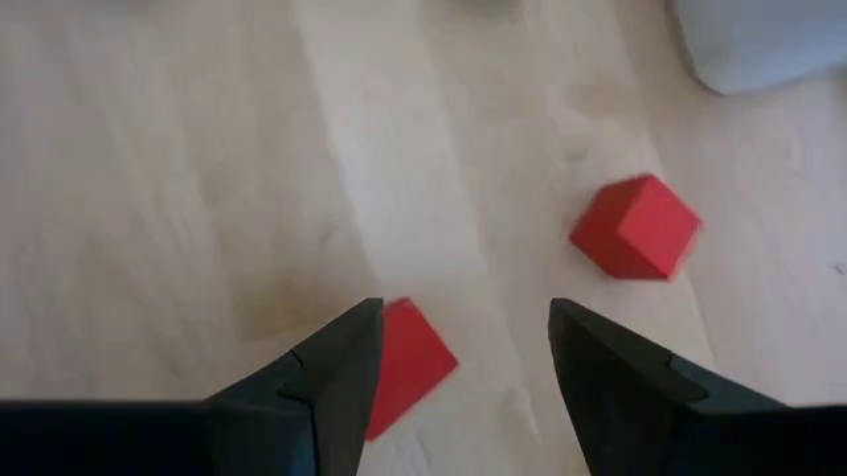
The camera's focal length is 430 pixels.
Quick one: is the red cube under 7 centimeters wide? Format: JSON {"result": true}
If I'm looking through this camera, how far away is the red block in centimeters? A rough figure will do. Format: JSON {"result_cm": 14}
